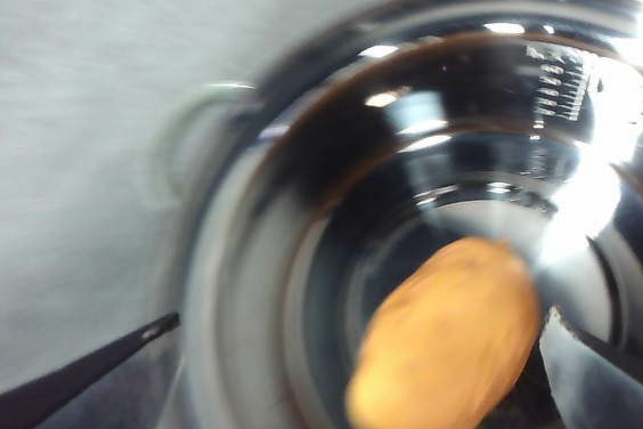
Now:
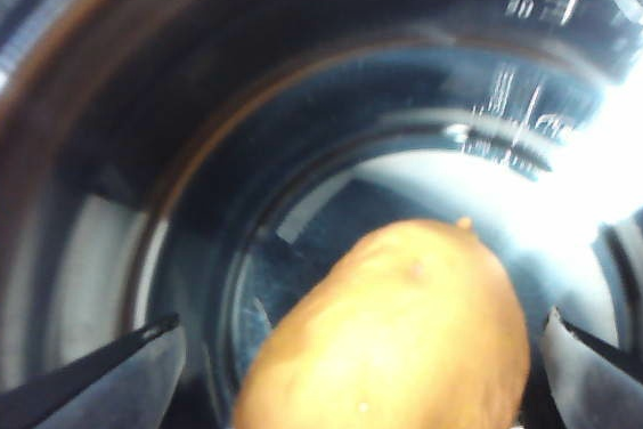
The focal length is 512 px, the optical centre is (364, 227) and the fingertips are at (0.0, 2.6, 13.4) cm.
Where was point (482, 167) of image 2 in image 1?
[516, 209]
